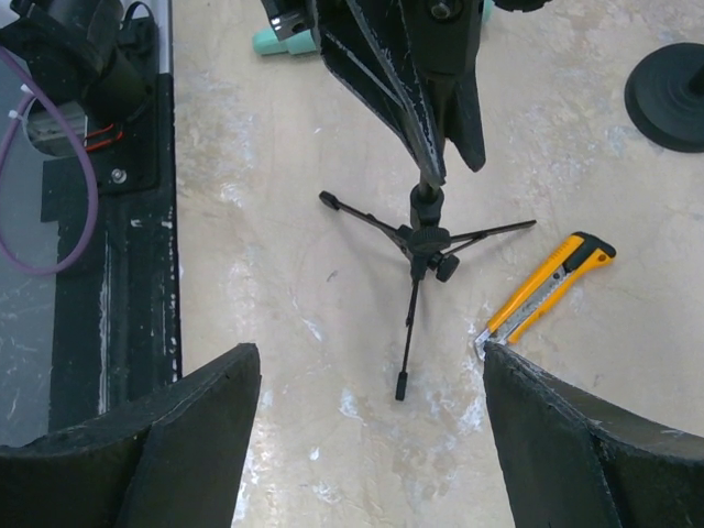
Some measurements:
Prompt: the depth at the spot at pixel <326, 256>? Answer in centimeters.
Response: 43.2

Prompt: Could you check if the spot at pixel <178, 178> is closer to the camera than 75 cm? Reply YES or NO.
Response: YES

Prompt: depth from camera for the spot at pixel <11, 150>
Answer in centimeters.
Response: 49.6

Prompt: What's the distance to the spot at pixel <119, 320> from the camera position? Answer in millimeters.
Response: 434

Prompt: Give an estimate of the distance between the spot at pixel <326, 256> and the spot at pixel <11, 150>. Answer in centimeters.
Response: 34.3

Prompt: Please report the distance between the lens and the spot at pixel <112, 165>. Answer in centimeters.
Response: 47.3

